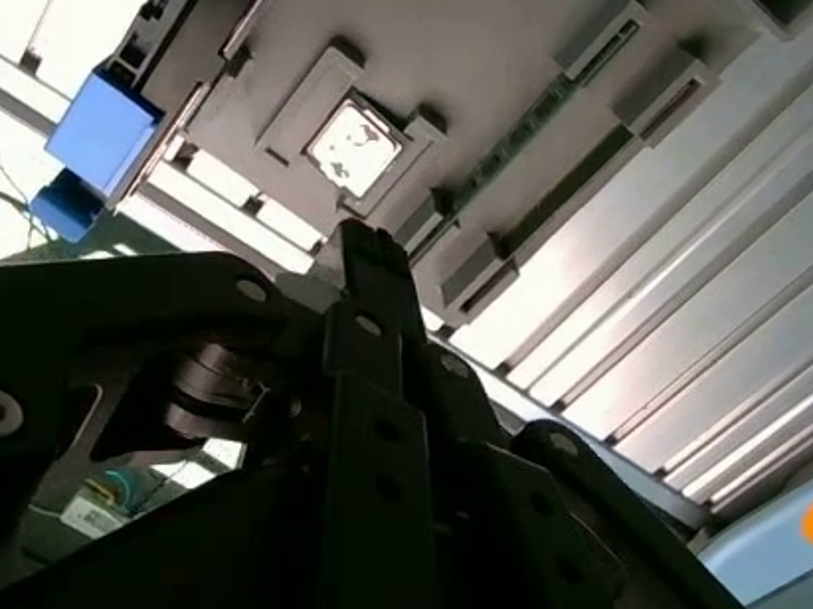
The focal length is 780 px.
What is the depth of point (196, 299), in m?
0.108
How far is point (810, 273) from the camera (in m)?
0.377
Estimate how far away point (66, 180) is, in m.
0.210
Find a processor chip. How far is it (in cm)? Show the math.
Location: (357, 147)
Opposite edges: (330, 179), (379, 117)
Size in pixels = √((379 - 330)² + (179 - 117)²) = 79 px
Real size ≈ 3.5 cm
Distance = focal length × real size / size in pixels = 780 × 3.5 / 79 = 34.6 cm
